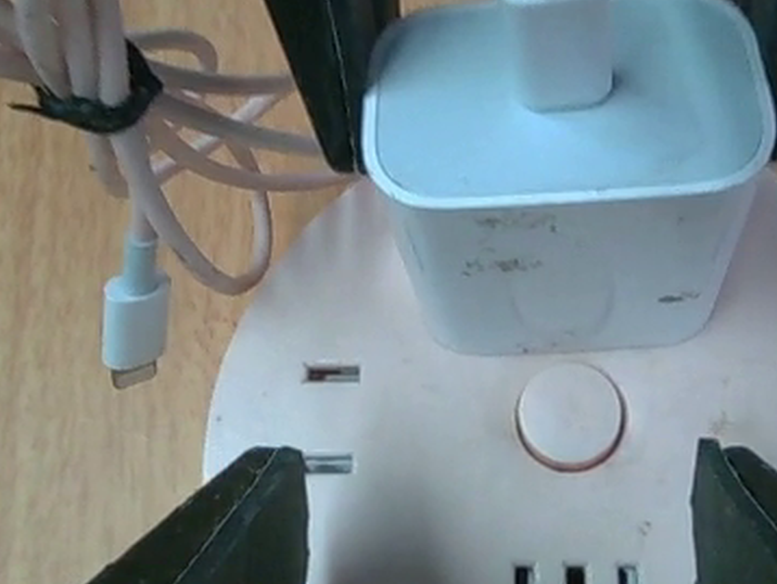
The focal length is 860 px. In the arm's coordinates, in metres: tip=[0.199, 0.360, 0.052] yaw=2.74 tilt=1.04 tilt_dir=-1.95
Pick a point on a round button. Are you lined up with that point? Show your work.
Round button: pixel (571, 411)
Spot straight below the gripper: (500, 525)
Gap right in the image: about 0.010 m
Gap up in the image: about 0.014 m
Image right, in the arm's axes = (cos(yaw), sin(yaw)) = (cos(2.74), sin(2.74)) = (-0.920, 0.391)
Image up, in the arm's axes = (-sin(yaw), cos(yaw)) = (-0.391, -0.920)
Move = gap right * image right + gap up * image up = 0.010 * (-0.920, 0.391) + 0.014 * (-0.391, -0.920) = (-0.015, -0.009) m
New position = tip + move = (0.199, 0.360) + (-0.015, -0.009) = (0.184, 0.351) m
Distance to move = sqrt((-0.015)^2 + (-0.009)^2) = 0.017 m
Lined up (within 0.02 m)? 0.017 < 0.02, so yes
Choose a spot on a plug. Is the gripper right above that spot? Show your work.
Plug: pixel (137, 296)
Spot straight below the gripper: (500, 525)
Gap right in the image: about -0.048 m
Gap up in the image: about 0.027 m
Image right, in the arm's axes = (cos(yaw), sin(yaw)) = (cos(2.74), sin(2.74)) = (-0.920, 0.391)
Image up, in the arm's axes = (-sin(yaw), cos(yaw)) = (-0.391, -0.920)
Move = gap right * image right + gap up * image up = -0.048 * (-0.920, 0.391) + 0.027 * (-0.391, -0.920) = (0.034, -0.044) m
New position = tip + move = (0.199, 0.360) + (0.034, -0.044) = (0.233, 0.316) m
Distance to move = sqrt(0.034^2 + (-0.044)^2) = 0.056 m
Lined up (within 0.02 m)? 0.056 >= 0.02, so no
